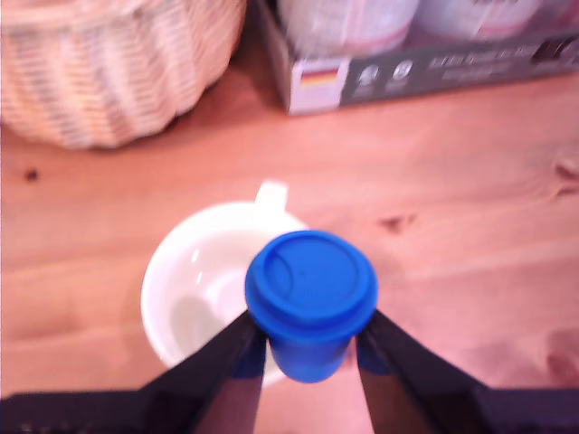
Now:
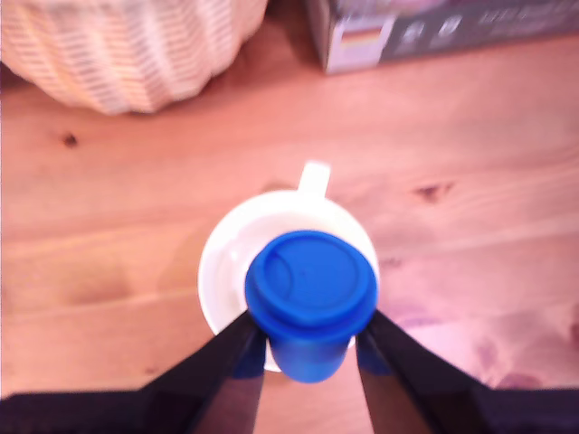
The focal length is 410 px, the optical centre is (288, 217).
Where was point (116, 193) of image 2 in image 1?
[73, 226]
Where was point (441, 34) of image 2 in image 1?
[396, 78]
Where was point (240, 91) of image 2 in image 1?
[205, 130]
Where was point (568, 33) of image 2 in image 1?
[516, 79]
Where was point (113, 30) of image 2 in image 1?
[73, 56]
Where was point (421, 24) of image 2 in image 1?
[375, 67]
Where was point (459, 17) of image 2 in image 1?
[410, 61]
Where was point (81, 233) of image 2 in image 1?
[32, 267]
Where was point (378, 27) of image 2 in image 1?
[334, 69]
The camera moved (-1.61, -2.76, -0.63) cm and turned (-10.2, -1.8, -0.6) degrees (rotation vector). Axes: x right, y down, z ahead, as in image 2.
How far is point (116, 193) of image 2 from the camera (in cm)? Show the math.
Same point in image 1: (73, 226)
Lens distortion: small
Corrected for the turn = (73, 226) rotated by (10.2, 1.8, 0.6) degrees = (87, 151)
Shift in y = 151 − 193 = -42 px
Pixels from centre = 151 − 217 = -66 px
Depth = (focal length × move down − pixels from centre × move ahead) ÷ shift = (410 × (-2.76) − (-66) × (-0.63)) ÷ (-42) = (-1131.6 − 41.58) ÷ (-42) = -1173.18 ÷ (-42) = 27.9 cm
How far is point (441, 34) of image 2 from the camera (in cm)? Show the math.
Same point in image 1: (396, 78)
Lens distortion: small
Corrected for the turn = (396, 78) rotated by (10.2, 1.8, 0.6) degrees = (421, -10)
Shift in y = -10 − 34 = -44 px
Pixels from centre = -10 − 217 = -227 px
Depth = (focal length × move down − pixels from centre × move ahead) ÷ shift = (410 × (-2.76) − (-227) × (-0.63)) ÷ (-44) = (-1131.6 − 143.01) ÷ (-44) = -1274.61 ÷ (-44) = 29.0 cm
